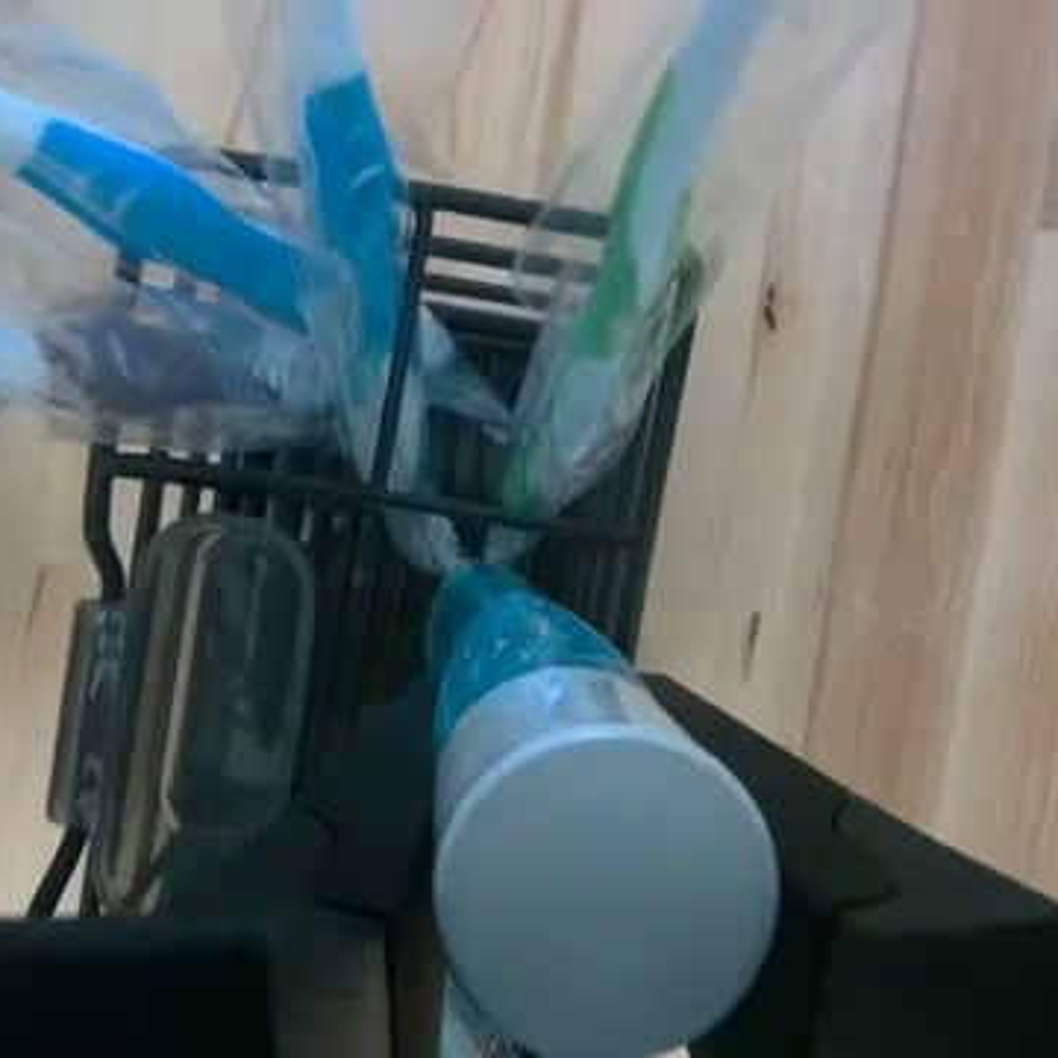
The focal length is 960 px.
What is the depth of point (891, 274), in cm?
21.6
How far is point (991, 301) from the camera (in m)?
0.216
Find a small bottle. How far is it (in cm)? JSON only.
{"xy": [603, 833], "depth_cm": 6.5}
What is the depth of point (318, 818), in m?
0.072
